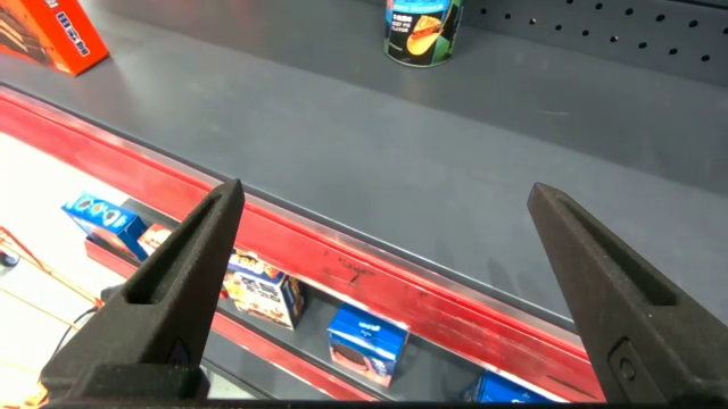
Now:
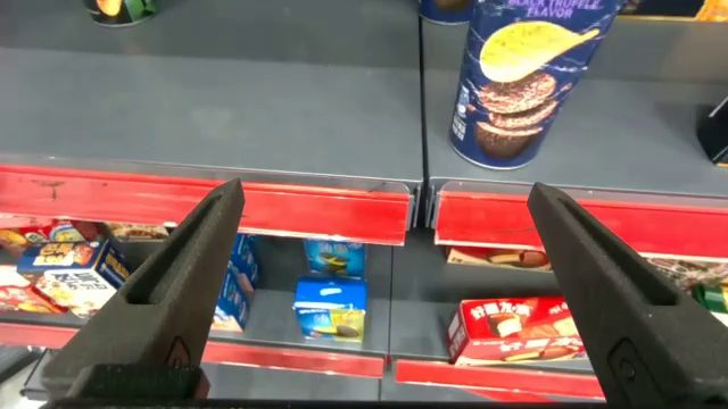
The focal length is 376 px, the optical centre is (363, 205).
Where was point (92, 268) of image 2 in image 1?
[278, 285]
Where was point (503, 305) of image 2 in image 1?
out of view
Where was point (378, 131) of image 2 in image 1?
out of view
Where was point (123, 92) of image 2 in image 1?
[430, 156]
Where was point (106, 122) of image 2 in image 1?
[420, 192]
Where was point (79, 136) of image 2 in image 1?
[394, 205]
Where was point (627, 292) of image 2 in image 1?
on the gripper
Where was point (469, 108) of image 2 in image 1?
out of view
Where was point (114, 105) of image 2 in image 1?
[424, 171]
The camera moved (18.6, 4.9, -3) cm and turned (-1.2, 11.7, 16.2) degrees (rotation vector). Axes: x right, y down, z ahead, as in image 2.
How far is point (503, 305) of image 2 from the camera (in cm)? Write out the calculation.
Match in image 1: out of view, so can't triangulate
Depth ≈ 52.2 cm
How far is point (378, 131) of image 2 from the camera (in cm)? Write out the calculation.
Match in image 1: out of view, so can't triangulate
Depth ≈ 30.4 cm
